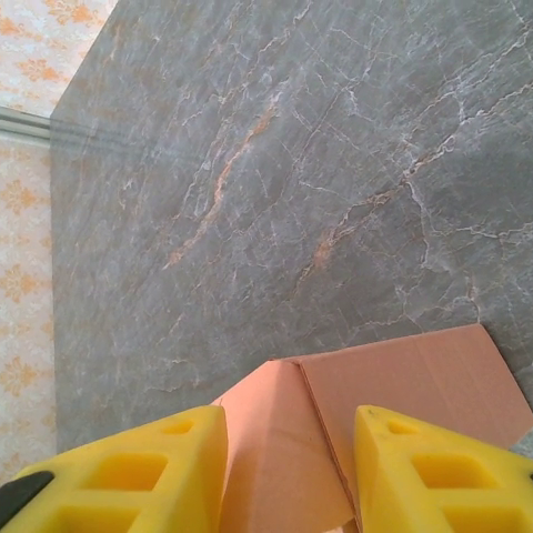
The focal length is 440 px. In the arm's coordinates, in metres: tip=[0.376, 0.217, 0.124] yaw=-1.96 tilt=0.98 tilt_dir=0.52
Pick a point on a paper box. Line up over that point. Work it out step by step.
Paper box: pixel (291, 482)
Where the gripper would land: (308, 421)
Error right in the picture: about 0.003 m
Error up in the picture: about -0.011 m
Picture right, in the arm's axes = (cos(yaw), sin(yaw)) = (cos(-1.96), sin(-1.96)) = (-0.379, -0.925)
Picture up, in the arm's axes = (-sin(yaw), cos(yaw)) = (0.925, -0.379)
Move = error right * picture right + error up * picture up = 0.003 * (-0.379, -0.925) + (-0.011) * (0.925, -0.379) = (-0.011, 0.001) m
New position = tip + move = (0.376, 0.217) + (-0.011, 0.001) = (0.365, 0.218) m
Distance to move = sqrt((-0.011)^2 + 0.001^2) = 0.011 m
Lined up before the move (within 0.02 m)? 0.011 < 0.02, so yes
